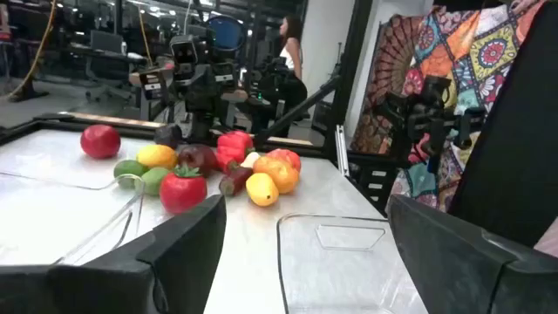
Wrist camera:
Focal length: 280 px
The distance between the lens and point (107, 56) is 4.07m.
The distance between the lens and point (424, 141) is 0.81m.
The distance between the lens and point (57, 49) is 3.88m.
